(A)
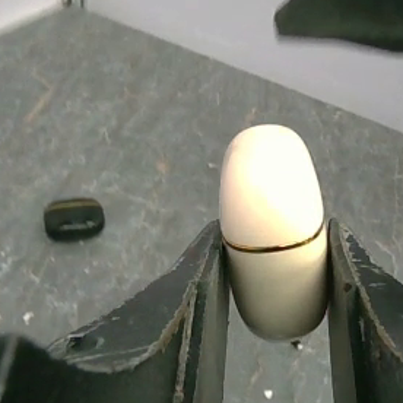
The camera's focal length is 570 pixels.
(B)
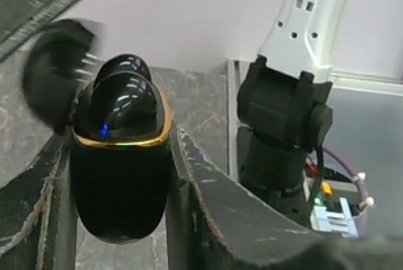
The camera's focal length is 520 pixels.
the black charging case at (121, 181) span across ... 2.2 cm.
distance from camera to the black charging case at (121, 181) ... 11.5 cm.
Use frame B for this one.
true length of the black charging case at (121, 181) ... 4.5 cm.
